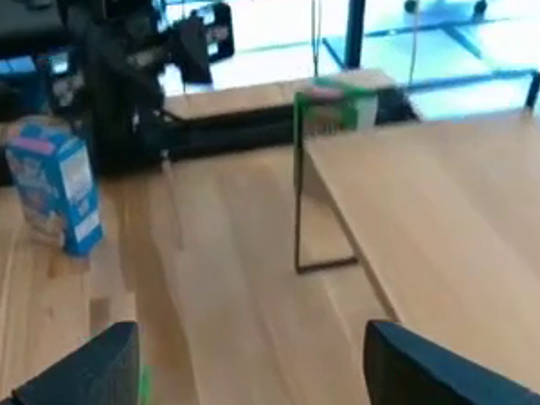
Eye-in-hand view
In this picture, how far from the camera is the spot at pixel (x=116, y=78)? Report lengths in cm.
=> Roughly 48.9 cm.
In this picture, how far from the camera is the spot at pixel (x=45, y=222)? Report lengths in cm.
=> Roughly 58.5 cm.
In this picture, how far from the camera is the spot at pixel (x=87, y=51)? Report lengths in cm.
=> Roughly 48.5 cm.
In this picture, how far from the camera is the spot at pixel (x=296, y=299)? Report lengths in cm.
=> Roughly 54.7 cm.
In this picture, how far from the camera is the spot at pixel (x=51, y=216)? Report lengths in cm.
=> Roughly 57.8 cm.
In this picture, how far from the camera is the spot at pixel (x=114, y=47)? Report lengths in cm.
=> Roughly 48.6 cm.
